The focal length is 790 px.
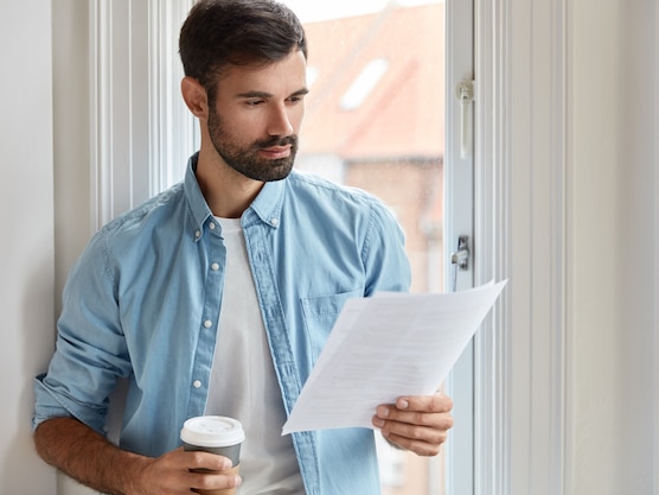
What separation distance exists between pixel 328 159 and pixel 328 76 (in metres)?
0.17

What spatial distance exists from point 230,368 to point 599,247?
0.64 metres

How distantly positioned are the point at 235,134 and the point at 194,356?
383 mm

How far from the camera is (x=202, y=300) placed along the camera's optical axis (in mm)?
1381

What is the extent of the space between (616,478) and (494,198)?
0.47 m

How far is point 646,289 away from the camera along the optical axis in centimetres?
119

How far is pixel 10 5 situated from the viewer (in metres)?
1.51

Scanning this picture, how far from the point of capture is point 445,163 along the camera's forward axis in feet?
4.67

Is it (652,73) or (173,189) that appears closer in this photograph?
(652,73)

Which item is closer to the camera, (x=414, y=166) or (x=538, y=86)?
(x=538, y=86)

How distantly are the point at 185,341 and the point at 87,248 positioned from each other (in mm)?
285

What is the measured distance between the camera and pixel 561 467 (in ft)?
4.00

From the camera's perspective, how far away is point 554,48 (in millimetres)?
1206

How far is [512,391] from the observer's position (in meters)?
1.25

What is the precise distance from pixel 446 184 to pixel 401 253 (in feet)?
0.50

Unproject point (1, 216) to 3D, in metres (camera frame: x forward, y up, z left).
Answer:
(1.51, 0.06, 0.62)

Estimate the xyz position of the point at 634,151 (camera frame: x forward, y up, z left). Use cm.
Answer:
(119, 14, -46)

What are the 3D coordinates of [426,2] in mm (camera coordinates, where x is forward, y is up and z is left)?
(1471, 454, -180)

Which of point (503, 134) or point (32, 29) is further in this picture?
point (32, 29)

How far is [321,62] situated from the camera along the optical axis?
1.62m

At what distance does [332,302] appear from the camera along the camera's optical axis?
1373 mm
